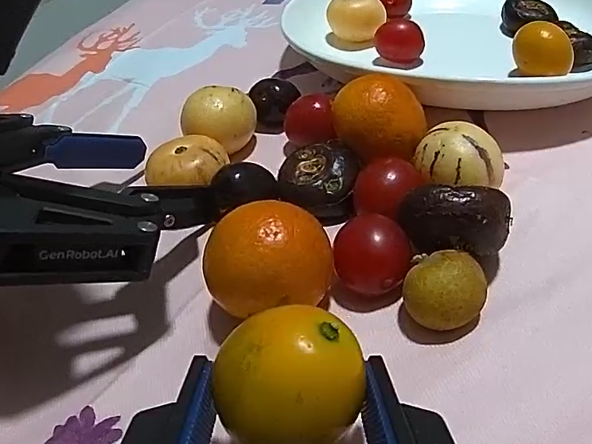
Operator: For a viewer looking at a mirror reflection of this photo, which item sits on the right-hand side, the round orange-yellow fruit at x=288, y=373 or the brown-green round fruit at x=443, y=291?
Robot: the round orange-yellow fruit
Operator: Suppose the robot is aiming for the brown-green round fruit at x=443, y=291 but is positioned above the round orange-yellow fruit at x=288, y=373 by mistake. To fix this, should it move right or left?
Robot: right
